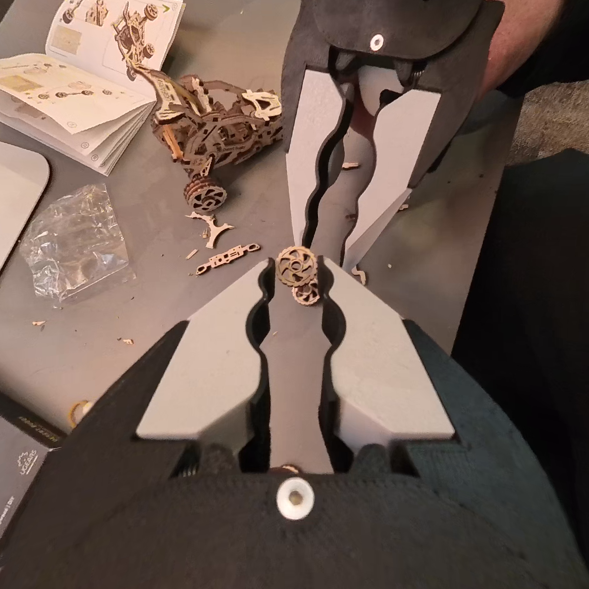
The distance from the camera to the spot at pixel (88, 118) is 25.6 centimetres.
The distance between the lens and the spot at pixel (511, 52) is 15.4 centimetres.
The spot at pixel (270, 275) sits 12.2 centimetres from the camera.
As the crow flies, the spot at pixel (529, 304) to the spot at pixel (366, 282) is 14.1 centimetres.
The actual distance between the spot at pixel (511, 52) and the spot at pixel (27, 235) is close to 37.0 centimetres.
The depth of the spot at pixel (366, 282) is 22.3 centimetres.
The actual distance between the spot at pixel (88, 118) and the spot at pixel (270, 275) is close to 25.7 centimetres.
